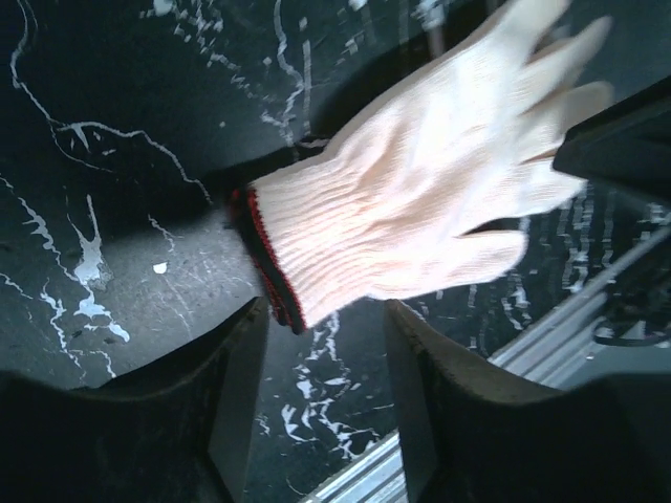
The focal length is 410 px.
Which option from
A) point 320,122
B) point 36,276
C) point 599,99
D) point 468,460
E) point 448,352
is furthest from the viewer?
point 599,99

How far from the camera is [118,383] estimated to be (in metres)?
0.074

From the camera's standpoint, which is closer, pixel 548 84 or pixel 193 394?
pixel 193 394

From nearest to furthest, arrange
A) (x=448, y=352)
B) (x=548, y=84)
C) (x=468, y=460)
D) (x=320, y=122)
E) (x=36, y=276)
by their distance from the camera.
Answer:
(x=468, y=460) < (x=448, y=352) < (x=36, y=276) < (x=320, y=122) < (x=548, y=84)

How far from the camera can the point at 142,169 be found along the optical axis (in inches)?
6.03

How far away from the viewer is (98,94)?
138 millimetres

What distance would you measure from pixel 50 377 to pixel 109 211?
76mm

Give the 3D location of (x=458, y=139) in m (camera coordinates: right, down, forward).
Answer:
(0.063, -0.056, 0.198)

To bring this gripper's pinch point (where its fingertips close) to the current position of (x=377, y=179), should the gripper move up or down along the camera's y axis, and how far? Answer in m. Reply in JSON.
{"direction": "up", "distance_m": 0.052}

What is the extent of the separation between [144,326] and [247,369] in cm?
8.7

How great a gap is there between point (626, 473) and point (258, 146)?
0.523 feet

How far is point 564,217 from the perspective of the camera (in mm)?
284

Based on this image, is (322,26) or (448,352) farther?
(322,26)

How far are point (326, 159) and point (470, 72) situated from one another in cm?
7.7

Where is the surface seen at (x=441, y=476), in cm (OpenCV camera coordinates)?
(2.0, 4.0, 7.3)

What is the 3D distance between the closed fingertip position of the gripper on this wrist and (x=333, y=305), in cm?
4.4

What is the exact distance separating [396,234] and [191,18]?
0.399ft

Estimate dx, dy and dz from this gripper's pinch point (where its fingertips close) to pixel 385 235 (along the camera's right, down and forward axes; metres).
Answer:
(0.028, -0.028, 0.045)

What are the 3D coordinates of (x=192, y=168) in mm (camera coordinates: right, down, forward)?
(-53, -34, 161)

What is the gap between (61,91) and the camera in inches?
5.24

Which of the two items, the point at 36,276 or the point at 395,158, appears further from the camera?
the point at 395,158

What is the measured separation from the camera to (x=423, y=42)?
185 millimetres

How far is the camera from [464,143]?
0.659 feet

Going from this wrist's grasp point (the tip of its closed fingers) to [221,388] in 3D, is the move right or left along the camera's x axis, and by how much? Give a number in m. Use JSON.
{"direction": "left", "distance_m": 0.021}

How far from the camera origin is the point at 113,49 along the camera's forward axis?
13.5 cm

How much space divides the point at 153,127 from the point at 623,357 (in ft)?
1.587

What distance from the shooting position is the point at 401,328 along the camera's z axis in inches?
4.41
